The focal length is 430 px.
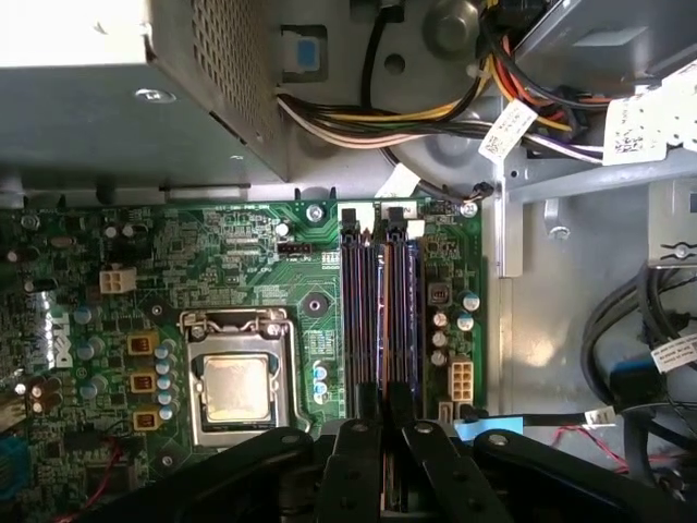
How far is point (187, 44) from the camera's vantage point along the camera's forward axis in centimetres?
7.2

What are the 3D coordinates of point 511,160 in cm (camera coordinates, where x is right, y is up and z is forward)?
(7.8, 5.0, 20.5)

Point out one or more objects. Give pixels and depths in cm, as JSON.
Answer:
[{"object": "bluish memory card", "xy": [413, 316], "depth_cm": 18.6}, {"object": "grey power supply", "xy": [109, 76], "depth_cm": 6.3}, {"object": "square silver processor chip", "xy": [237, 388], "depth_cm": 20.3}]

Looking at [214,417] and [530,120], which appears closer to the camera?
[530,120]

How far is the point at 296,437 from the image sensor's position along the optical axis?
0.11 meters

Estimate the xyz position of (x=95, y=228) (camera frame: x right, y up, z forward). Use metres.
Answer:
(-0.119, 0.018, 0.199)

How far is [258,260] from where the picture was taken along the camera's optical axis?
0.664 ft

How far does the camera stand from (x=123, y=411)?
20.7 centimetres

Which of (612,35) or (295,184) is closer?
(612,35)

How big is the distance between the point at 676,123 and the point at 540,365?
16.2cm

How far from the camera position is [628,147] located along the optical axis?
0.10 m

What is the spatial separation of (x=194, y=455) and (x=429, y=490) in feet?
0.53

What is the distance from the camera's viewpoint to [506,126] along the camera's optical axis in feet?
0.57

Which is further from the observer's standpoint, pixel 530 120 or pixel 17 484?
pixel 17 484

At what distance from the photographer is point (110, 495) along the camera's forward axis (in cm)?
21.0

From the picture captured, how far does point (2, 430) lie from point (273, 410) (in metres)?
0.13

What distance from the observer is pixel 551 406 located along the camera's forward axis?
22.9 cm

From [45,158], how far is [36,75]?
0.261 ft
